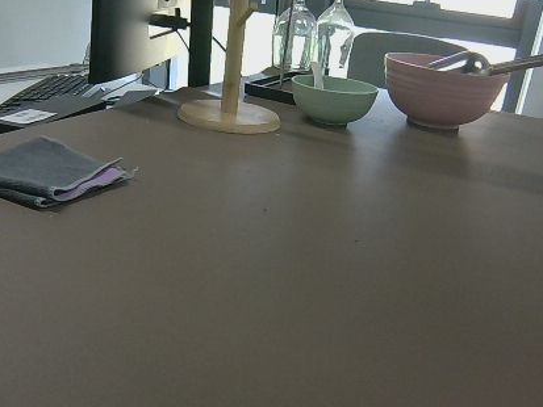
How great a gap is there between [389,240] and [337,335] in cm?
17.6

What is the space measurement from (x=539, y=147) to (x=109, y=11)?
67.4 centimetres

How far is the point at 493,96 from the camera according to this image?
0.962 meters

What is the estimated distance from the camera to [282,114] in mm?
960

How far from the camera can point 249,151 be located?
75.8 cm

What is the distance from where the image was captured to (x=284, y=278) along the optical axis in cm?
45.8

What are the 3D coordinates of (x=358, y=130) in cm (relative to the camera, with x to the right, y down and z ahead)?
(12.9, -10.9, 92.3)

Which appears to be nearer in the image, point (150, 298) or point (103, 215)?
point (150, 298)

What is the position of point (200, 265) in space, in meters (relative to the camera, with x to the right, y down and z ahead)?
(-0.054, 0.047, 0.461)

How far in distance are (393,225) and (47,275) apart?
319mm

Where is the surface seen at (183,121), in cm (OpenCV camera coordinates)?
(-12.3, -11.5, 85.5)

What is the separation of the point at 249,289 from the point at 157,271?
0.070 metres

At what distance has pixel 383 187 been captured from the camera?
0.686 m

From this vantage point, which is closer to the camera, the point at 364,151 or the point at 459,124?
the point at 364,151

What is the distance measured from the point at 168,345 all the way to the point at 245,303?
73mm

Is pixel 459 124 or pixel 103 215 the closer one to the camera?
pixel 103 215

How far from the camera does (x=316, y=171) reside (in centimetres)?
71.4

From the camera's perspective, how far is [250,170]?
691mm

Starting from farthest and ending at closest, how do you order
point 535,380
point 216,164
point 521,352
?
point 216,164
point 521,352
point 535,380

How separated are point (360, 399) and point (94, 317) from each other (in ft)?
0.561

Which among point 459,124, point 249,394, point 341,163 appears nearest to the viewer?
point 249,394

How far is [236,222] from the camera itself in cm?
54.8

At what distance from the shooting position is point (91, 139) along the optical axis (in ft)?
2.386
